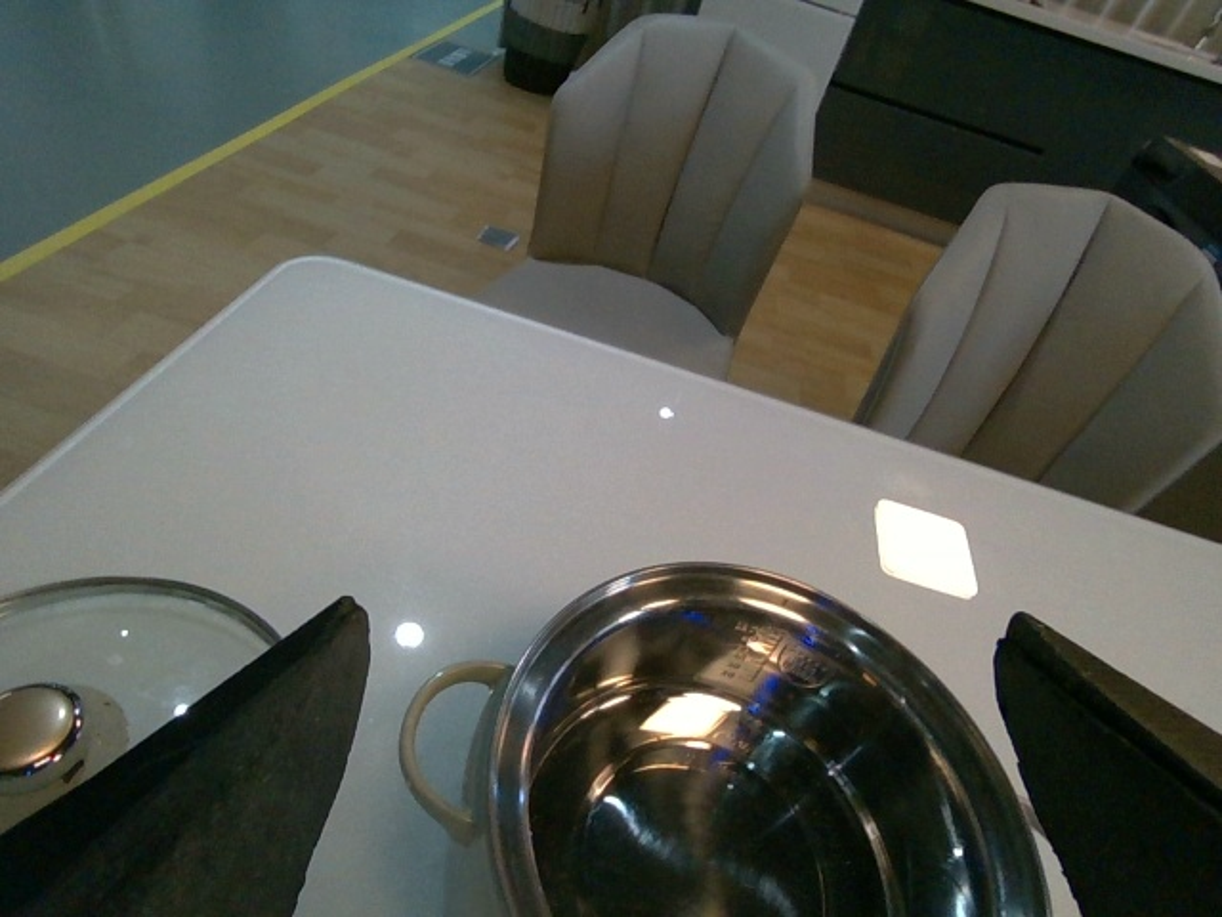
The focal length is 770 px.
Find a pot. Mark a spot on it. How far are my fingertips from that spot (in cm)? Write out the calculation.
Where the fingertips would meet: pixel (675, 630), depth ≈ 10.2 cm
Pot: pixel (711, 744), depth ≈ 41.6 cm
Forward = object depth - fingertip depth = 41.6 - 10.2 = 31.4 cm
Right of the fingertips ≈ 4.7 cm
Down from the fingertips ≈ 12.9 cm
Total distance = √(forward² + right² + down²) = √(31.4² + 4.7² + 12.9²) = 34.3 cm
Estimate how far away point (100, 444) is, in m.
0.545
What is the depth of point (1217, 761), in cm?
7.3
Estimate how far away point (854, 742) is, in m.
0.397
